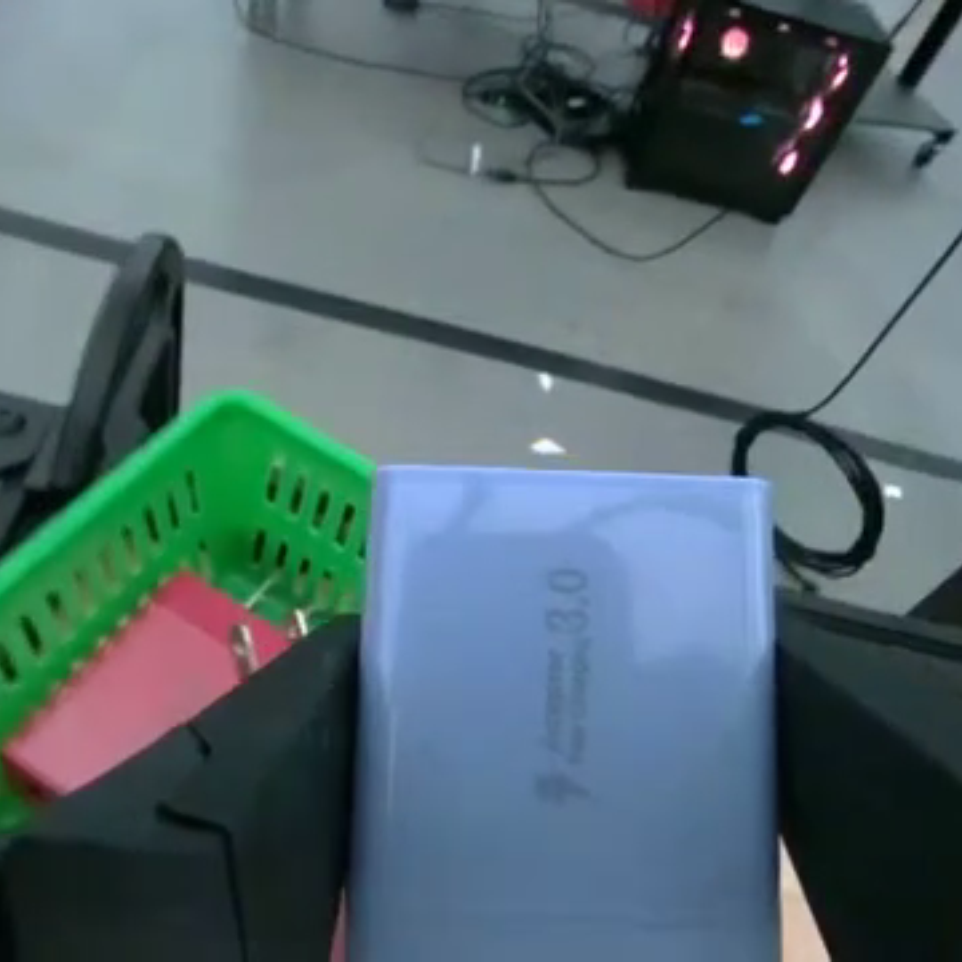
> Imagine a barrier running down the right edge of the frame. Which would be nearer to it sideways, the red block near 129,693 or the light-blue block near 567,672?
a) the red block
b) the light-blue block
b
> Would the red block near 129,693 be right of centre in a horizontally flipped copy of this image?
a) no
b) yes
b
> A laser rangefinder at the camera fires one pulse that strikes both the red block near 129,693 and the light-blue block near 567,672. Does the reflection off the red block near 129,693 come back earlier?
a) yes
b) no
b
